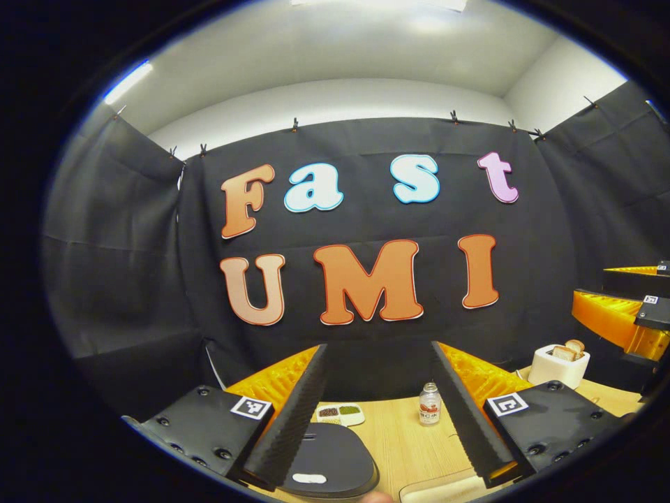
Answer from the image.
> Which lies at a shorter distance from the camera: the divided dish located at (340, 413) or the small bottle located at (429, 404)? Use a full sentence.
Of the divided dish located at (340, 413) and the small bottle located at (429, 404), the one in front from the camera's view is the small bottle.
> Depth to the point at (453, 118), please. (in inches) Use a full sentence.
In camera coordinates, the point at (453, 118) has a depth of 28.4 inches.
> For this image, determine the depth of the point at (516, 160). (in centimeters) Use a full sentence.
The point at (516, 160) sits 62.1 centimeters from the camera.
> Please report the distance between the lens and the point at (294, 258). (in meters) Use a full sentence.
Looking through the camera, the point at (294, 258) is about 0.829 meters away.
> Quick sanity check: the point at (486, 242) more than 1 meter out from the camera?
No
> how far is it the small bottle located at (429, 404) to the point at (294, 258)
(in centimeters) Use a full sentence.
Measured point to point, the small bottle located at (429, 404) and the point at (294, 258) are 71.0 centimeters apart.
